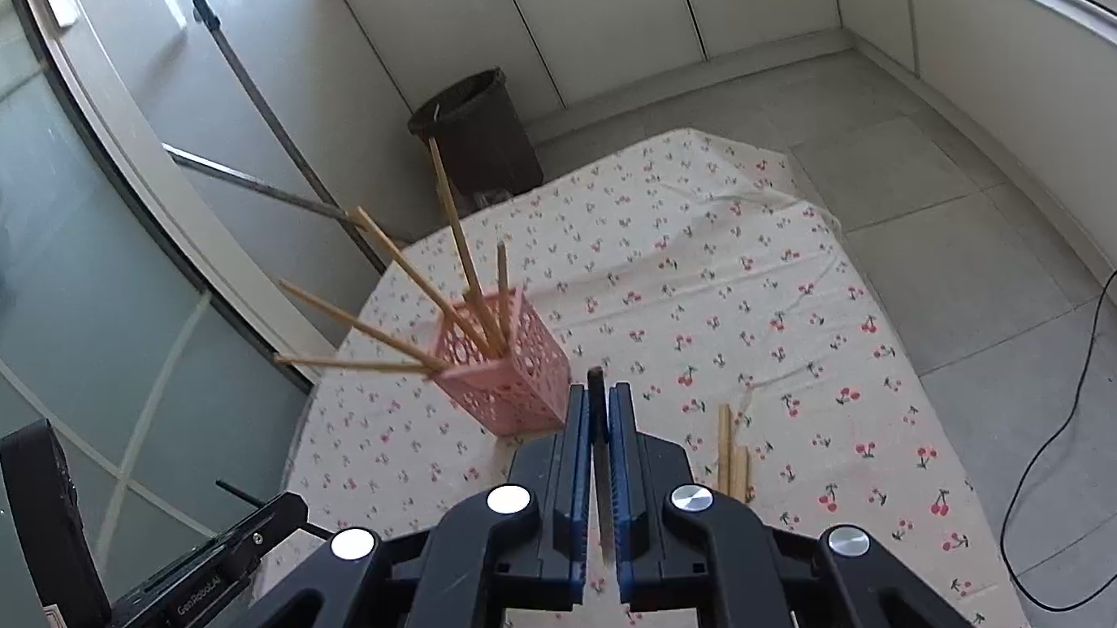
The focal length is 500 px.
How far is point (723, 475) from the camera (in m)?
0.313
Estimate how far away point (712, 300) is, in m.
0.431
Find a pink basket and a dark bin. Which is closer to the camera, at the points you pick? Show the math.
Pink basket: pixel (516, 393), depth ≈ 36.1 cm
Dark bin: pixel (488, 154), depth ≈ 109.1 cm
Compare the depths: 36.1 < 109.1
Closer to the camera: pink basket
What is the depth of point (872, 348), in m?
0.335
